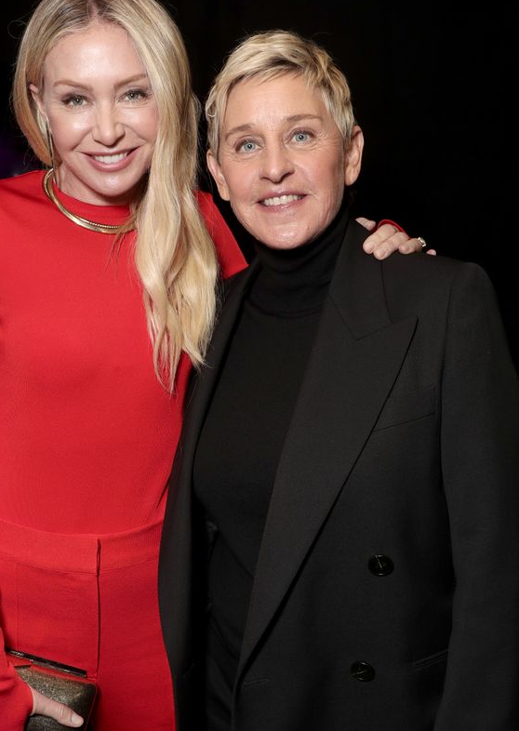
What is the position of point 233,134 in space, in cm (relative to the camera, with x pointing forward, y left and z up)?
(150, 4, 36)

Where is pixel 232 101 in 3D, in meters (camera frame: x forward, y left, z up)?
(1.50, 0.04, 0.41)

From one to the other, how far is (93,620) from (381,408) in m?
0.65

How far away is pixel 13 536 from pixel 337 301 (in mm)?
670

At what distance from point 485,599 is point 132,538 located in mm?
623

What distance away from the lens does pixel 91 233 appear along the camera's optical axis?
1.65 meters

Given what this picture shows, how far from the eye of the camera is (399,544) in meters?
1.30

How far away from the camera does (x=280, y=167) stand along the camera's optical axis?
144 cm

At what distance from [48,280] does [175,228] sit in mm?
243

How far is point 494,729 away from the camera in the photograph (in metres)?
1.26

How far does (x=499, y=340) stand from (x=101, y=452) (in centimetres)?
67

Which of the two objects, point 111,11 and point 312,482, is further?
point 111,11

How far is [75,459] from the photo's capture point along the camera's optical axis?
1564mm

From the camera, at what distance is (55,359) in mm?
1538

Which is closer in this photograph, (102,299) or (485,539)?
(485,539)

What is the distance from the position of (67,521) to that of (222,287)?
0.52 meters

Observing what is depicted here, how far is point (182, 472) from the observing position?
1.47m

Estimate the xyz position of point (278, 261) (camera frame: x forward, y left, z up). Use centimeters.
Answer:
(151, -3, 16)

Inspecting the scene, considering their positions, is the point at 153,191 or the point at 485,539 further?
the point at 153,191

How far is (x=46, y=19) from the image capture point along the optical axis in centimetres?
158

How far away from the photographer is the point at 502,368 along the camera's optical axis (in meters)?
1.29
